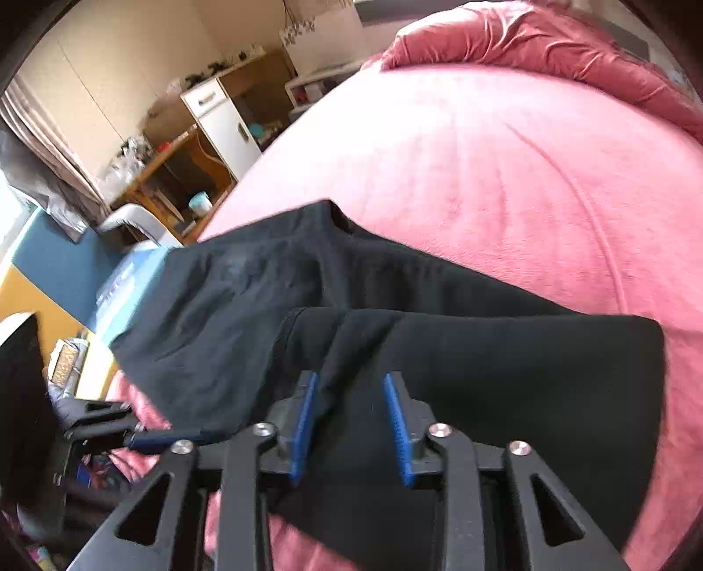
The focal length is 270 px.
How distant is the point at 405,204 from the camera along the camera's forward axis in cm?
25.6

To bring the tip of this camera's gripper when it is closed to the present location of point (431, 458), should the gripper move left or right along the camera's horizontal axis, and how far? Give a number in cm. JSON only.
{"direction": "right", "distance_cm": 2.3}

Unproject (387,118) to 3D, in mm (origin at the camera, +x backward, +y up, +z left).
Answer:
(-397, 340, -69)

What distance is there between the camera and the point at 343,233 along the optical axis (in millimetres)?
230

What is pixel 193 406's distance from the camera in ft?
0.66

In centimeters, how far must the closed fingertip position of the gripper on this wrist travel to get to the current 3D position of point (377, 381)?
3.2

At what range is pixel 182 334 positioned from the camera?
26.7 cm

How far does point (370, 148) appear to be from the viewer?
34.5cm

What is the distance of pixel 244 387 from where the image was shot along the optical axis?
195 mm

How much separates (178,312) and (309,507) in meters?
0.27

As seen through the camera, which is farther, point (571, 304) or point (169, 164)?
point (169, 164)

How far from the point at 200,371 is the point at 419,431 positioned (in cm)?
21.6

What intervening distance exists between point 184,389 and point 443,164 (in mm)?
371

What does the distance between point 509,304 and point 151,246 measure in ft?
3.62

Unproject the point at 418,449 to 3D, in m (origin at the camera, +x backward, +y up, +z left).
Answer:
(-0.071, -0.043, -0.021)

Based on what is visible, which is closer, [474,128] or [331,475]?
[331,475]

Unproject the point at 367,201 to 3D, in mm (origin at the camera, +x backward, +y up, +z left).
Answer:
(-276, 114, -20)

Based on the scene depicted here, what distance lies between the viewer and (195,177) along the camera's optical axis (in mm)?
1260

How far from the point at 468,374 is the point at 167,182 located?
176.9cm

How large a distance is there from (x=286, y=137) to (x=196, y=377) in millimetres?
521

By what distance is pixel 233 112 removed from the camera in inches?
47.35

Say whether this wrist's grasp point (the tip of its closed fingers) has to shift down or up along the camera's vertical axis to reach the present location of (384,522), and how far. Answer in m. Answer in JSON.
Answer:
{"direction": "down", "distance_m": 0.083}

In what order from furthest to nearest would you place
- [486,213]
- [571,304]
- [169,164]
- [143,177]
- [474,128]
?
[169,164]
[143,177]
[474,128]
[486,213]
[571,304]

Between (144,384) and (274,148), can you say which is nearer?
(144,384)

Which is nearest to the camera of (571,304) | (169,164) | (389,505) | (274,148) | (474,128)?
(389,505)

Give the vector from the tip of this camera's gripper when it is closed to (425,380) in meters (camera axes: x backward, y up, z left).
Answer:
(-0.014, -0.004, -0.042)

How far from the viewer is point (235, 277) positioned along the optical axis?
27.5cm
